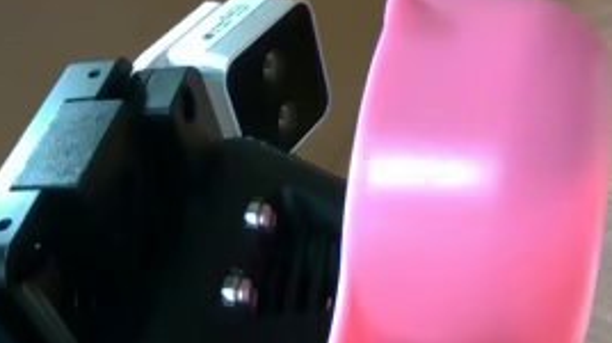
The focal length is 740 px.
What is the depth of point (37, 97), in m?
0.842
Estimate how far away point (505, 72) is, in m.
0.108
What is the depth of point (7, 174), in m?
0.143
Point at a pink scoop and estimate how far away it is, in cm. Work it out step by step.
Location: (480, 161)
Endpoints: (350, 185), (604, 217)
Apparent size = √((604 − 350)² + (217 − 185)²) = 256 px
True size ≈ 3.7 cm
Depth = focal length × true size / apparent size = 740 × 3.7 / 256 = 10.7 cm
